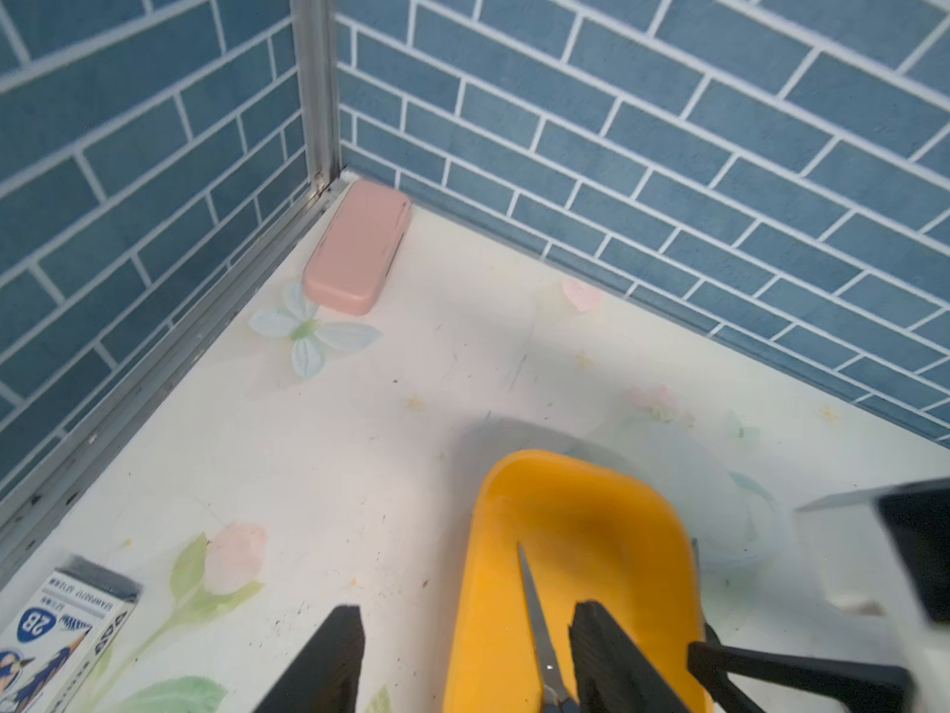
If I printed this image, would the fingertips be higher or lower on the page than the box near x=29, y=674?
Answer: In the image, the fingertips appear higher than the box near x=29, y=674.
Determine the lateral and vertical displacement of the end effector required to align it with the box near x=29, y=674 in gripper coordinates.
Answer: Shift 0.245 meters left and 0.151 meters down.
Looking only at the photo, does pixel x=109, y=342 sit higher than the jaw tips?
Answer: Yes.
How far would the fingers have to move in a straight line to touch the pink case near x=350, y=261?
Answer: 0.365 meters away.
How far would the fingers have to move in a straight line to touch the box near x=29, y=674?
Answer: 0.295 meters away.
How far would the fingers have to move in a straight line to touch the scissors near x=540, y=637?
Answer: 0.238 meters away.
